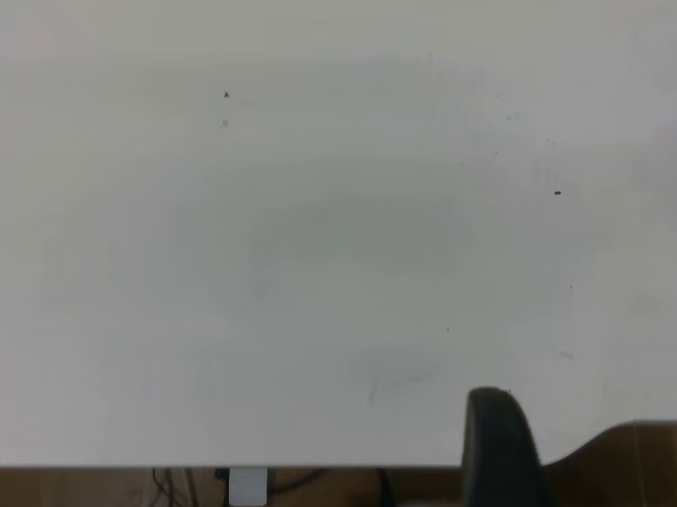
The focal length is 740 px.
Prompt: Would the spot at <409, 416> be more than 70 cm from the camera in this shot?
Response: no

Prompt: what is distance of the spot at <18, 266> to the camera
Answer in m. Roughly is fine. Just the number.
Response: 0.44

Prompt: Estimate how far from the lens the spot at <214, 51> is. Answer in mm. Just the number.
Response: 484

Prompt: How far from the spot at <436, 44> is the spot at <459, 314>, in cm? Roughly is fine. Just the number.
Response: 18

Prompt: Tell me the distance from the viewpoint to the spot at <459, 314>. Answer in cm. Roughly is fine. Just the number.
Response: 42

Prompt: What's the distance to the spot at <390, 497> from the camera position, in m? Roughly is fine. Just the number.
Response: 1.11

